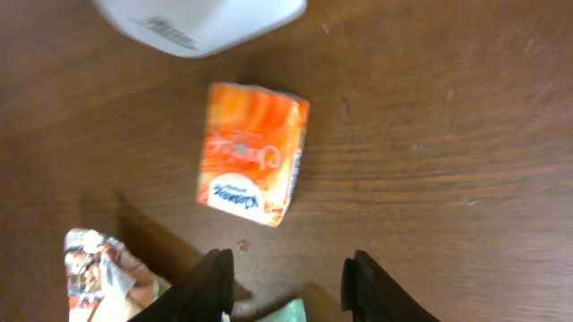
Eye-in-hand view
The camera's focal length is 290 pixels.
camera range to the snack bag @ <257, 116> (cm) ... 15.6
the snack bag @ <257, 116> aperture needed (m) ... 0.055
